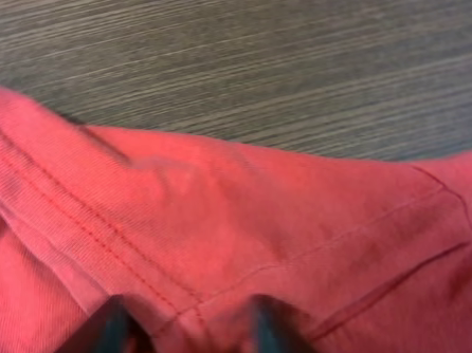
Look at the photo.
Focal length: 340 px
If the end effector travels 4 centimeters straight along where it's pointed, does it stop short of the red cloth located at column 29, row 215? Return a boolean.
False
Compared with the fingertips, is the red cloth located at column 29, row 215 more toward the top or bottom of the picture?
The red cloth located at column 29, row 215 is closer to the top edge than the fingertips.
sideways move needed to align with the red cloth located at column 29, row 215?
In the left-right direction, the red cloth located at column 29, row 215 is displaced from the claw by 1.9 inches to the left.
